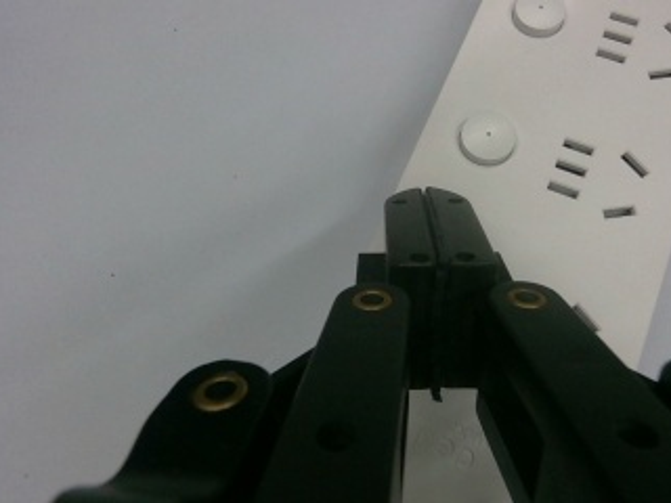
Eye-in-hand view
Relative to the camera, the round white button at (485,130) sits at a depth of 0.119 m.
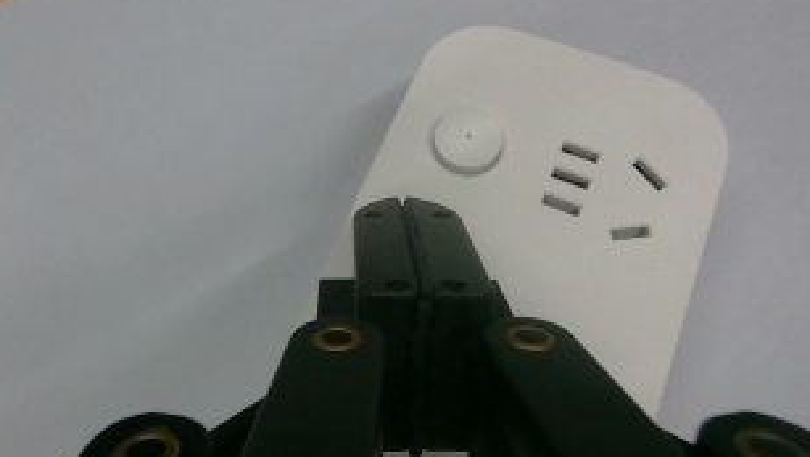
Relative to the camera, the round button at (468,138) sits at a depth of 0.120 m.
